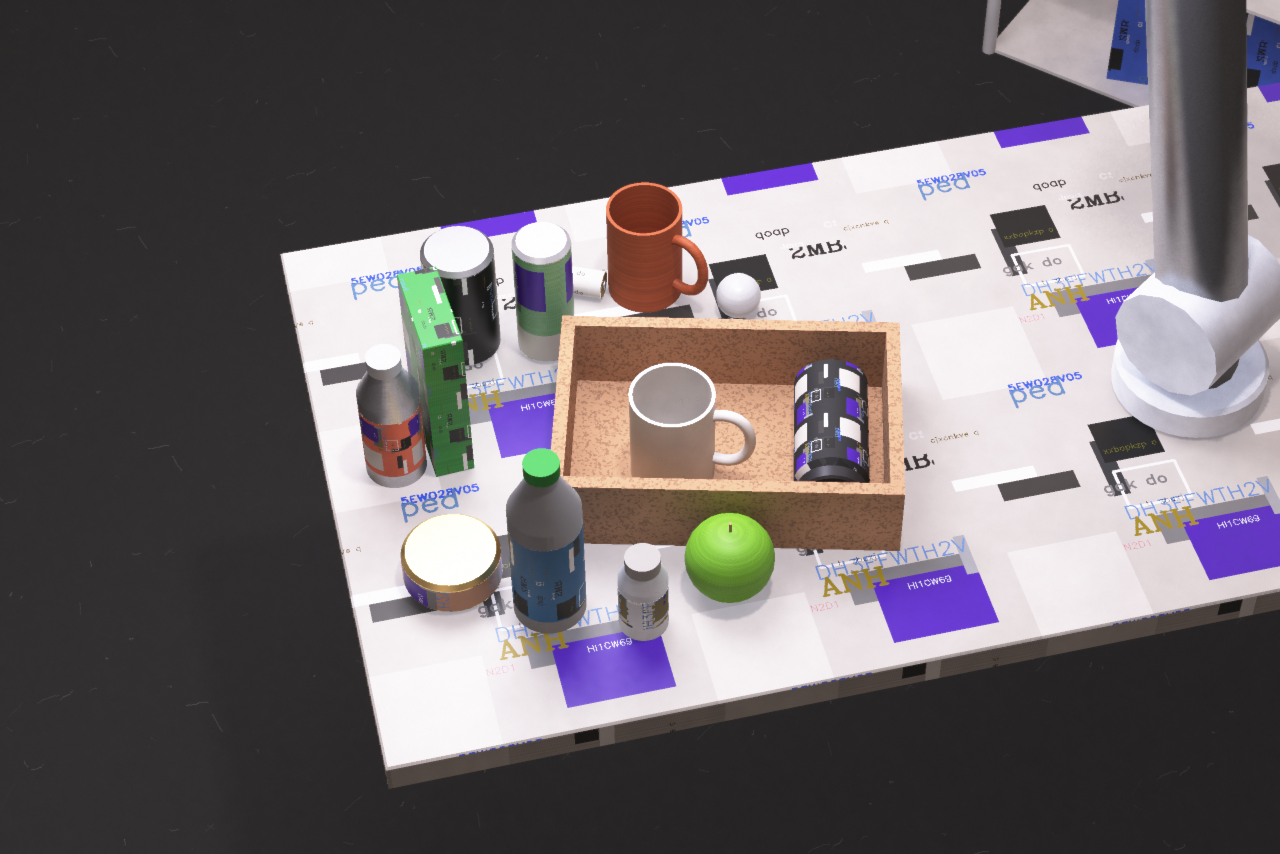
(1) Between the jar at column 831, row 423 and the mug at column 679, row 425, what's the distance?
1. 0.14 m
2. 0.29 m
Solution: 1.
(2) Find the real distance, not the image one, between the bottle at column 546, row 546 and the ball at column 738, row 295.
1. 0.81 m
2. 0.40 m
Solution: 2.
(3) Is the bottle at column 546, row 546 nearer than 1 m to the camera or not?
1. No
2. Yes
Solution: 1.
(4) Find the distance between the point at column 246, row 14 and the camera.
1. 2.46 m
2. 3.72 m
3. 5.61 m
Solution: 2.
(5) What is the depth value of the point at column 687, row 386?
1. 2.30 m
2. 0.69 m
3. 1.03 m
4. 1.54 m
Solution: 1.
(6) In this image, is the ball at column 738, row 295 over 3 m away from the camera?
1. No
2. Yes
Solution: 1.
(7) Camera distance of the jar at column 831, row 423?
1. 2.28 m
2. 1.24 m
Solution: 1.
